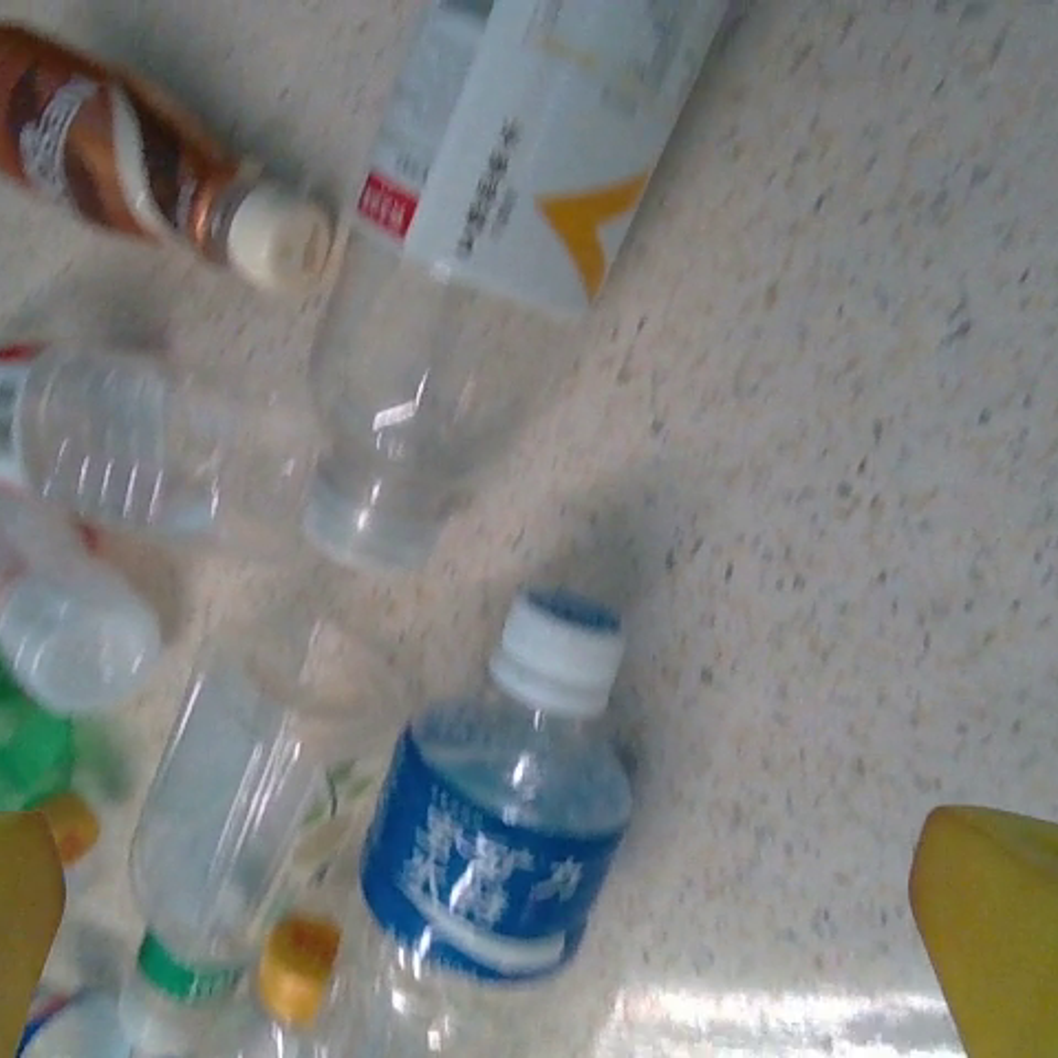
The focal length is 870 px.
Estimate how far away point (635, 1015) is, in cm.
24.3
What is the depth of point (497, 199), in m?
0.19
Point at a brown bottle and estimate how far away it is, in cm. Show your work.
Pixel: (73, 126)
Edges: (109, 227), (171, 103)
Span in pixels = √((171 − 109)² + (227 − 103)²) = 139 px
Physical span ≈ 4.8 cm
Distance from the camera = focal length × physical span / span in pixels = 870 × 4.8 / 139 = 30.0 cm
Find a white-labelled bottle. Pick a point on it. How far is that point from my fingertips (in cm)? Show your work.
Where the fingertips would meet: pixel (483, 858), depth ≈ 9.3 cm
White-labelled bottle: pixel (122, 439), depth ≈ 27.8 cm
Forward = object depth − fingertip depth = 27.8 − 9.3 = 18.5 cm
Right of the fingertips ≈ -11.4 cm
Down from the fingertips ≈ -6.6 cm
Distance = √(forward² + right² + down²) = √(18.5² + (-11.4)² + (-6.6)²) = 22.7 cm
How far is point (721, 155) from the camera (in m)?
0.22
